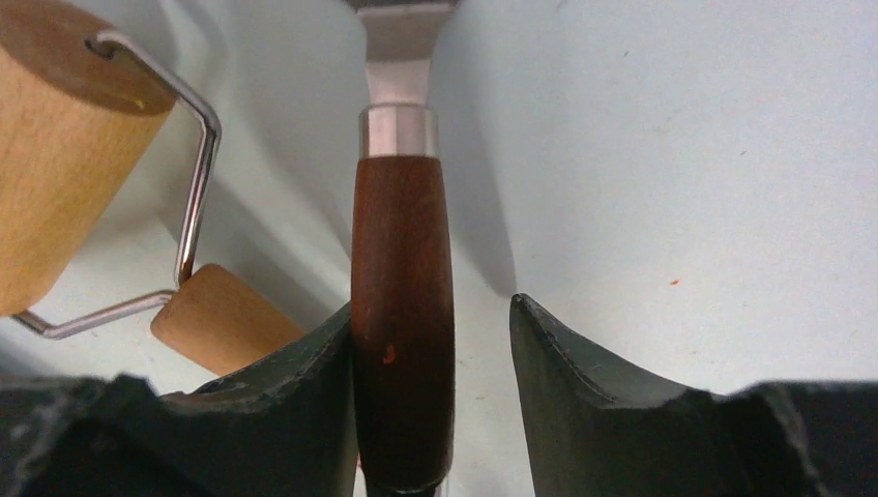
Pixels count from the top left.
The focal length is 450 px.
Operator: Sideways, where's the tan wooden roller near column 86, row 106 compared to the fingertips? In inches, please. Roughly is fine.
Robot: left by 3 in
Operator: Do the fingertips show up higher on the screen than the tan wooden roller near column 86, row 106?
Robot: no
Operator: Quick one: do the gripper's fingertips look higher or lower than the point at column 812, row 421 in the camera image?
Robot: higher
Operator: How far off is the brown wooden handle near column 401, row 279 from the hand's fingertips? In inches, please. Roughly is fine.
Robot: 2 in
